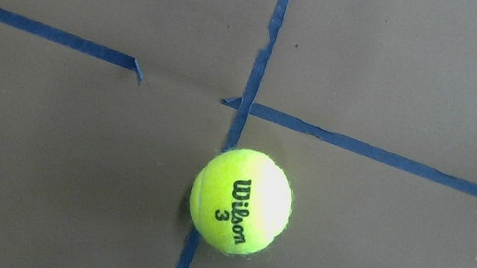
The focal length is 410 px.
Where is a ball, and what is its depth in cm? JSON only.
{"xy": [240, 195], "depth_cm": 25.6}
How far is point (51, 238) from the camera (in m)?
0.310
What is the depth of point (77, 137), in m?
0.310
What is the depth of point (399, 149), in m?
0.327
